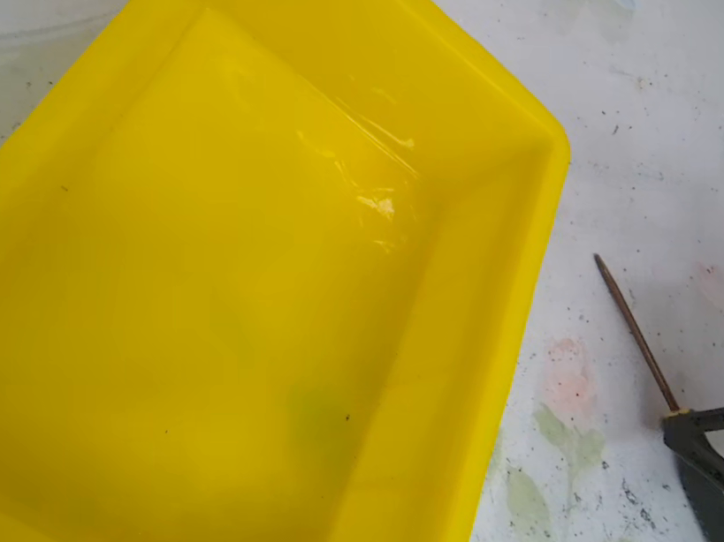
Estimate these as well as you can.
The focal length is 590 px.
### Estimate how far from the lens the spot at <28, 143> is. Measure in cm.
Roughly 15.5 centimeters from the viewpoint.

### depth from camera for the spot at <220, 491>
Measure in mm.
Looks like 222 millimeters.

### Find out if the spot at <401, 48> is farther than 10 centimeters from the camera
Yes.

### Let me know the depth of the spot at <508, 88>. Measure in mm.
Around 268 millimeters.

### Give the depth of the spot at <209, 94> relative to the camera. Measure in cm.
I'd estimate 26.2 centimeters.

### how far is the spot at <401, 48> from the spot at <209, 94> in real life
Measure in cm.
That's roughly 8.8 centimeters.

